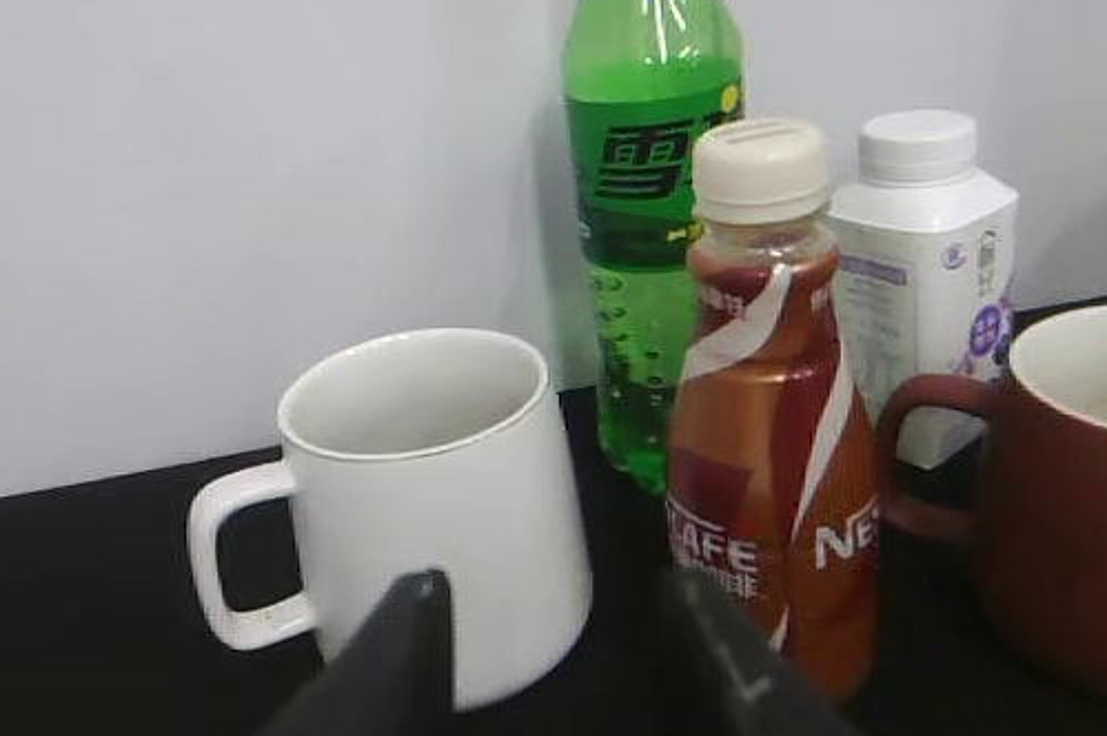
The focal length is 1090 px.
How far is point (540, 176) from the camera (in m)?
0.439
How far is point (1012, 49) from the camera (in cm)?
45.6
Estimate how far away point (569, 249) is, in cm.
45.4
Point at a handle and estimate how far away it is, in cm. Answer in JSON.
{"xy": [254, 628], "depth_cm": 29.8}
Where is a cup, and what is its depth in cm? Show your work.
Pixel: (373, 488)
Edge pixels: (191, 562), (576, 497)
Size in the image = sqrt((576 - 191)^2 + (562 - 497)^2) = 390 px
Actual size ≈ 10.3 cm
Distance from the camera = focal length * actual size / size in the image = 1090 * 10.3 / 390 = 28.8 cm
